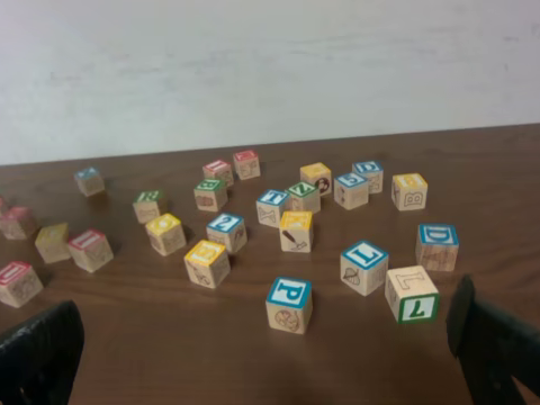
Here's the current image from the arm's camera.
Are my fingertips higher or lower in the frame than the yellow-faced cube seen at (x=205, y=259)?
Lower
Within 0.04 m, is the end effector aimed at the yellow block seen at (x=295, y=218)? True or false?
False
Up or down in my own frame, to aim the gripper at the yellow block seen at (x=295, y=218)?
Down
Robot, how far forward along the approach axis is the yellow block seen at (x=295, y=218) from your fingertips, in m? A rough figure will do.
0.26 m
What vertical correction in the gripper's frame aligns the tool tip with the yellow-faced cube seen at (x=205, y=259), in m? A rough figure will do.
Down 0.12 m
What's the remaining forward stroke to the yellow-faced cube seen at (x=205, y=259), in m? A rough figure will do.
0.21 m
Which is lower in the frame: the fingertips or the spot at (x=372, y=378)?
The spot at (x=372, y=378)
